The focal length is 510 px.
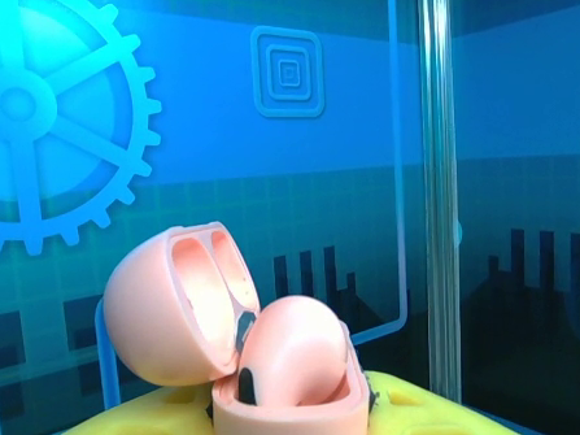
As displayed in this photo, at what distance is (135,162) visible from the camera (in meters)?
0.553

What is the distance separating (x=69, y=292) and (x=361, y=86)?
0.487 metres

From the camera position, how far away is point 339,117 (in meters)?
0.724

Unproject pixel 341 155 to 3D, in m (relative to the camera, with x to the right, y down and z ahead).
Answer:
(0.075, -0.090, 0.730)

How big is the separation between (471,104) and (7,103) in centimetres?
63.7

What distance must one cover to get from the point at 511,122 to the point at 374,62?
22.0 centimetres

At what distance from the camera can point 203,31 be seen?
0.594 m

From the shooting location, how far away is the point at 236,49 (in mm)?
622

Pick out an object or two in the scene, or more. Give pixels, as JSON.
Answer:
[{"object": "open coral charging case", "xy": [288, 414]}]

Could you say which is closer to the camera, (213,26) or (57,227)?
(57,227)

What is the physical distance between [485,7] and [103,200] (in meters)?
0.612

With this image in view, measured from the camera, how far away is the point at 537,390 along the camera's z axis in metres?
0.754

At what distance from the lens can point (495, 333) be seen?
0.800 meters

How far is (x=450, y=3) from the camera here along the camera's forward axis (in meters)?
0.794

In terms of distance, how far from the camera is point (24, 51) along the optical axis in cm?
48.4

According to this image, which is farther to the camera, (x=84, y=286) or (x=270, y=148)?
(x=270, y=148)

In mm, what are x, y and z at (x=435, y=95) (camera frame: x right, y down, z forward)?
(231, -194, 804)

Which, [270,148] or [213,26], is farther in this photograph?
[270,148]
